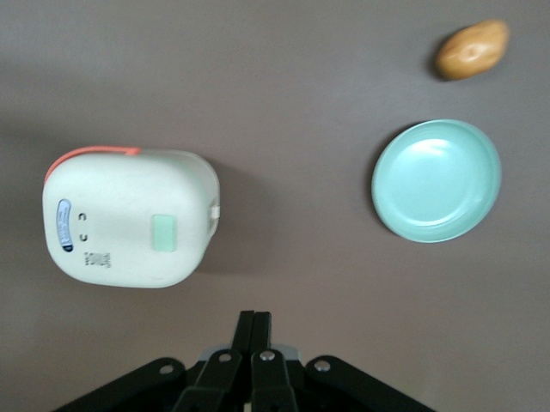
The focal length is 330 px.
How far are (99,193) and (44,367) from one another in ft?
1.614

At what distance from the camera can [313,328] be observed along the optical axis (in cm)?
61.3

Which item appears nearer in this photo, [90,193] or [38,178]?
[90,193]

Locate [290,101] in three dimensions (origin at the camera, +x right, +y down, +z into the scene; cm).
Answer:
(1.9, -16.5, 51.9)

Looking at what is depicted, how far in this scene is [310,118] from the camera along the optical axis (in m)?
0.525

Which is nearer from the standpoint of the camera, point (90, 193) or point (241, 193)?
point (90, 193)

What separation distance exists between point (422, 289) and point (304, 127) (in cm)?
35.8

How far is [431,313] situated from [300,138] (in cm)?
40.0

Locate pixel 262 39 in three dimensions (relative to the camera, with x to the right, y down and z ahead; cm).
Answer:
(-2.5, -25.3, 49.8)

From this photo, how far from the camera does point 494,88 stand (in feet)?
1.683

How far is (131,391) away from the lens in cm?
9.0

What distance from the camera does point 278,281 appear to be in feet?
1.938

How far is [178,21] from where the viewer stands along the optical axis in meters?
0.493

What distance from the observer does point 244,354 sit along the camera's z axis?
0.115 m

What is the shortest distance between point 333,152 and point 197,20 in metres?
0.288

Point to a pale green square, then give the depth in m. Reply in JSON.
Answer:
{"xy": [164, 233], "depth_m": 0.381}

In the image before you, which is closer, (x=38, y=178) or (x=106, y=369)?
(x=38, y=178)

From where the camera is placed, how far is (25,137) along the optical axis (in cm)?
53.4
